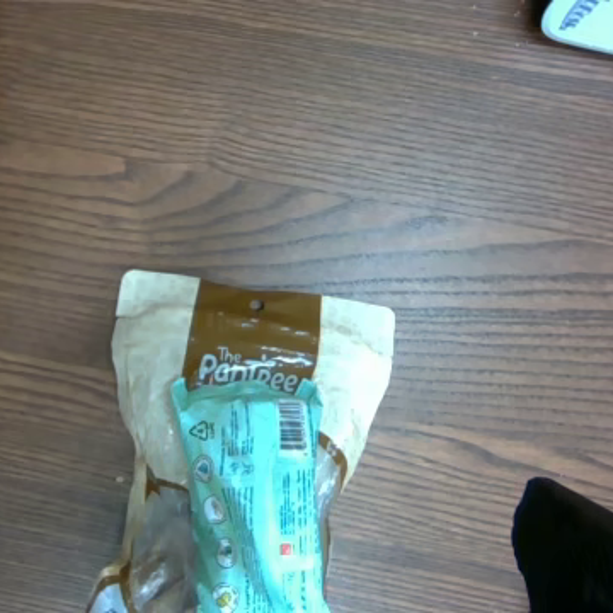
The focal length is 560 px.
[request] Tell me: left or right, which way does the barcode have to move in this photo to be in line with the gripper?
[reply] left
[request] Looking through the camera, how would the barcode at pixel x=293, y=407 have to move, left/right, up/down and forward/back, to end up at the teal packet at pixel x=247, y=423? Report lengths in centimeters.
[reply] 2.3 to the left, 0.6 down, 0.9 back
